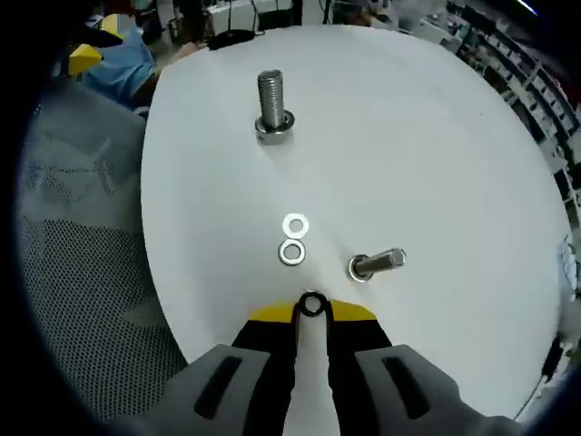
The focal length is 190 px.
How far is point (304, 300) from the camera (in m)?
0.122
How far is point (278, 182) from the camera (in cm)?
15.4
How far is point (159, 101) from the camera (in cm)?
21.0
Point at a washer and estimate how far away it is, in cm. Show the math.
Pixel: (293, 217)
Endpoints: (285, 216), (304, 234)
Span in pixels = sqrt((304 - 285)^2 + (234 - 216)^2) = 26 px
Actual span: about 2.0 cm
Depth = focal length * actual span / span in pixels = 190 * 2.0 / 26 = 14.6 cm
